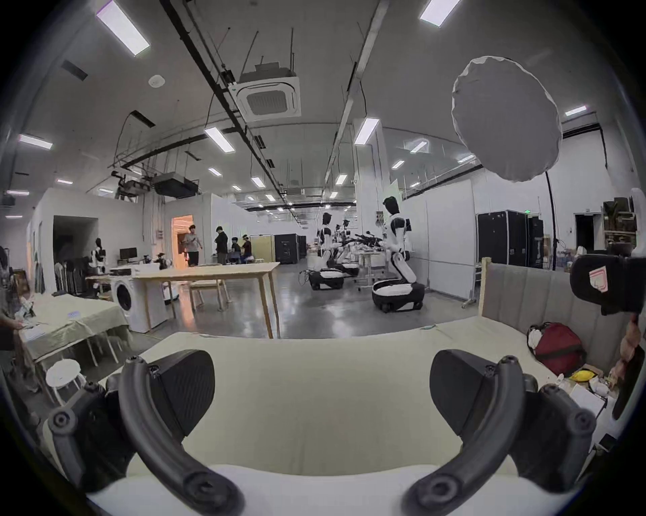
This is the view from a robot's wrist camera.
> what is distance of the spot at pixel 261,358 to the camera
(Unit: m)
About 0.77 m.
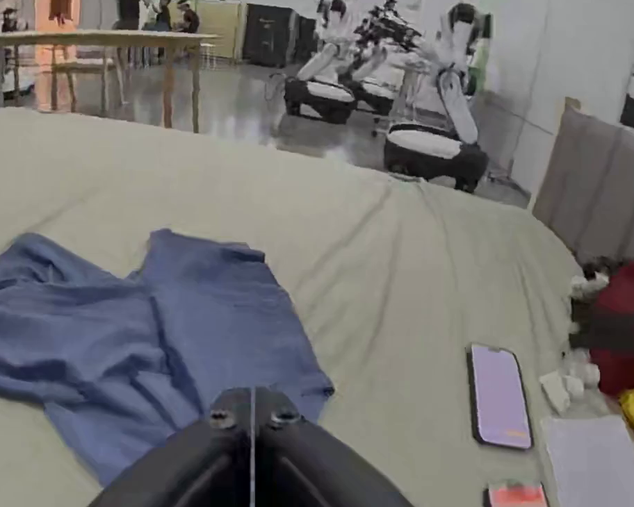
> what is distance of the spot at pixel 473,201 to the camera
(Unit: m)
About 1.11 m.
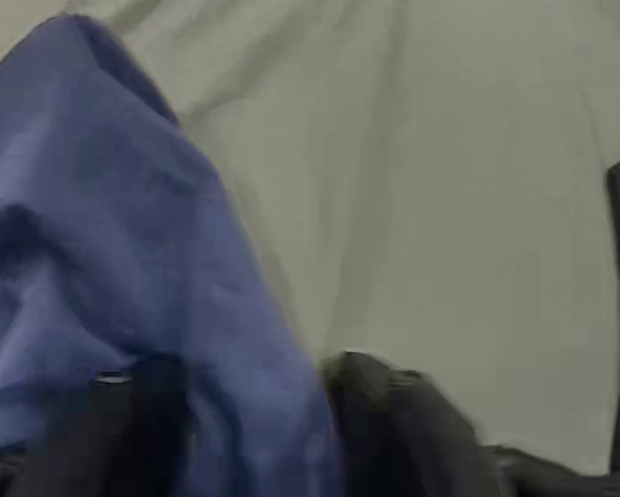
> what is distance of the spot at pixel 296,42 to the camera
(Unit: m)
About 0.16 m.
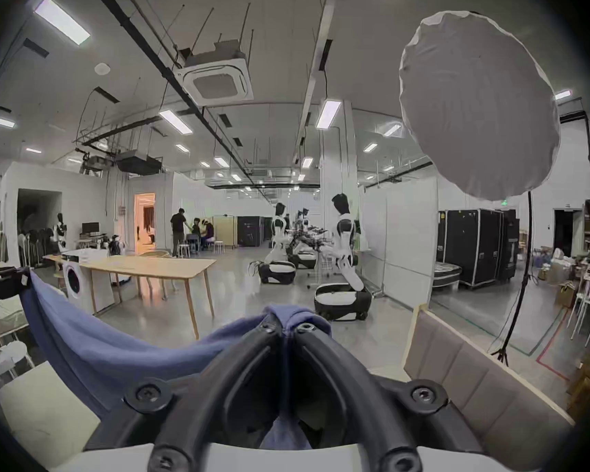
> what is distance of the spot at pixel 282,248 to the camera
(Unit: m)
About 3.78 m.
